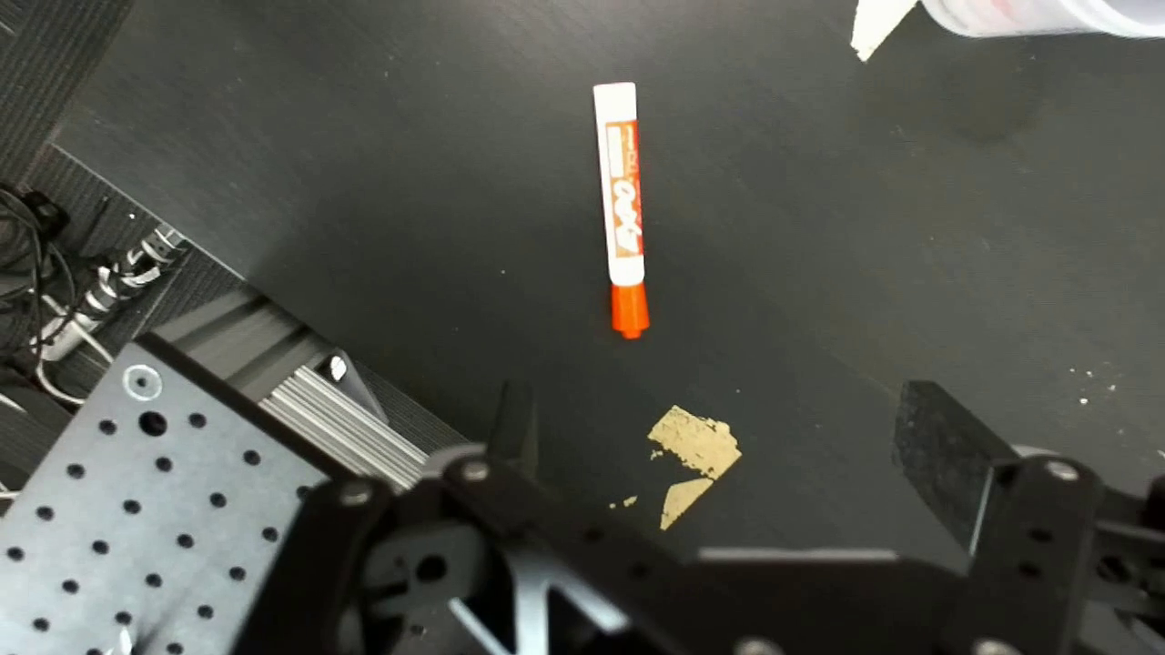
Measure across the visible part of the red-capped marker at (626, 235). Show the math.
Physical size ≈ 12.7 cm
Endpoints: (613, 83), (635, 338)
Apparent size = sqrt((635 - 613)^2 + (338 - 83)^2) = 256 px
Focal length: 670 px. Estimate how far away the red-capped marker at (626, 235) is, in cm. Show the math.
Depth = focal length * physical size / apparent size = 670 * 12.7 / 256 = 33.2 cm
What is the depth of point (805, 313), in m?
0.36
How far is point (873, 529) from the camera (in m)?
0.40
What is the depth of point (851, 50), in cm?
31.7
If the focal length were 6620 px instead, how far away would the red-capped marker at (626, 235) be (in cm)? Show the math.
Depth = focal length * physical size / apparent size = 6620 * 12.7 / 256 = 328.4 cm
